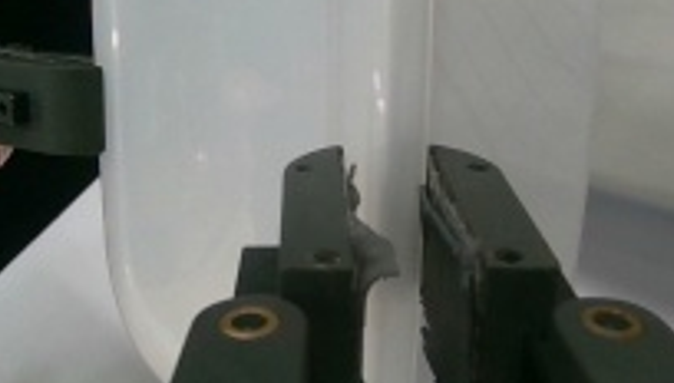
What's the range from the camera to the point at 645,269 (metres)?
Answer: 0.289 m
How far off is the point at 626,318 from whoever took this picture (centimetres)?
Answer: 7.0 cm
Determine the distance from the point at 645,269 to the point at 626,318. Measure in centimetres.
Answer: 24.0 cm
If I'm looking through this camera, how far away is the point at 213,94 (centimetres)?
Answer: 16.2 cm
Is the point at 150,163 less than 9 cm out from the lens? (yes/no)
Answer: No
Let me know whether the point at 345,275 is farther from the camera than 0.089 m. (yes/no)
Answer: No
